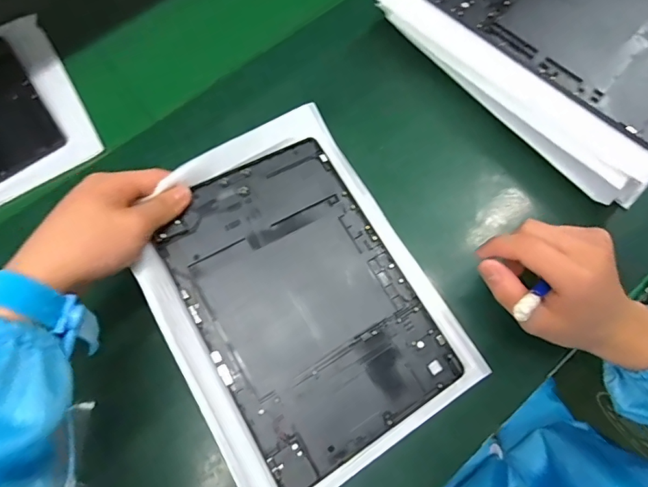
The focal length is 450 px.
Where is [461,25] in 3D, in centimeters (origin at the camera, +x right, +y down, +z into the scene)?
(12.0, -18.9, 37.3)

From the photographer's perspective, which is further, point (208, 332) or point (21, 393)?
point (208, 332)

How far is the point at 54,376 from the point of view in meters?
0.274

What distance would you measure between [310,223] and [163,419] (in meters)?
0.196

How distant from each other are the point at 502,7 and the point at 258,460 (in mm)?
411

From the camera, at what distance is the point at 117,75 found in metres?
0.474

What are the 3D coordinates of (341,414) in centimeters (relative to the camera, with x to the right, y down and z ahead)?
(1.4, 12.3, 33.6)

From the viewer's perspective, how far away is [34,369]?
26.6 cm

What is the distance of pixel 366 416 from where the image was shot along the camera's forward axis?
1.104ft

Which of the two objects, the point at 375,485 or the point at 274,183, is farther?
the point at 274,183

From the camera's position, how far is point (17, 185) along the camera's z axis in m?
0.438

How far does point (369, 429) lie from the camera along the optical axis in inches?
13.16

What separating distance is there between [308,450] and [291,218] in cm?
17.3

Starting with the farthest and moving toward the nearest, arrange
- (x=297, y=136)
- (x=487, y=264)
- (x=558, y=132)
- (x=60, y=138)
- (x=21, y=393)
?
1. (x=60, y=138)
2. (x=297, y=136)
3. (x=558, y=132)
4. (x=487, y=264)
5. (x=21, y=393)

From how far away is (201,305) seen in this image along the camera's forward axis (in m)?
0.352

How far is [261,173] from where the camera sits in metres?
0.391

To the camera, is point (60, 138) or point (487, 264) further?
point (60, 138)

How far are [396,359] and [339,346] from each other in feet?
0.149

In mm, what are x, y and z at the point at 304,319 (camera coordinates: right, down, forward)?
(-14, 58, 355)

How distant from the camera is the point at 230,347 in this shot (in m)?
0.345

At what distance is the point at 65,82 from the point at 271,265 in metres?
0.292

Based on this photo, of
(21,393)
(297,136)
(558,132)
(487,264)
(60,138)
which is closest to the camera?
(21,393)

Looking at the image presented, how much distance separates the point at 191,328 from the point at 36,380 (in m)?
0.097
